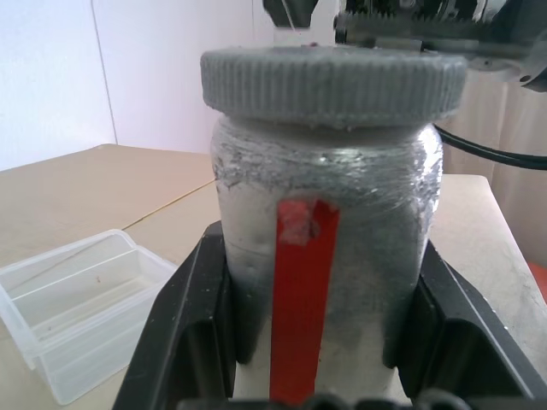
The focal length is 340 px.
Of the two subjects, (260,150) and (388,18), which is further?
(388,18)

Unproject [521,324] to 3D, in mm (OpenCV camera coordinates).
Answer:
(175, 83, 235)

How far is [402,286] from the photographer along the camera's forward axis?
6.3 cm

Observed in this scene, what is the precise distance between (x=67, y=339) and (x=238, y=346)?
6.11 inches

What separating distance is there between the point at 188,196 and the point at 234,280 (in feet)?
1.47

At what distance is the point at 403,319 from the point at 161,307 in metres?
0.05

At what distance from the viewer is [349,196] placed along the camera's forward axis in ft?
0.18

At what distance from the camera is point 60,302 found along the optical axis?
10.01 inches

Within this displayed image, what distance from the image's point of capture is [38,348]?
0.17 metres

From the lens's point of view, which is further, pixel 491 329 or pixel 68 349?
pixel 68 349

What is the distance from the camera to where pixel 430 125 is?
60 mm

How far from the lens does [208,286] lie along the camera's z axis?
64mm

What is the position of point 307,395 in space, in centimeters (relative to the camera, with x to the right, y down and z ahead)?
(0.7, 4.0, 7.0)

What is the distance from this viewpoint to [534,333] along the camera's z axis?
226mm

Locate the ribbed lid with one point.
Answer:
[333,79]

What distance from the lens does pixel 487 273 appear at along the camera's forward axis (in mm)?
294

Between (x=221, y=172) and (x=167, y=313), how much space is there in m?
0.03

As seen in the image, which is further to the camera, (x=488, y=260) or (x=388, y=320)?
(x=488, y=260)
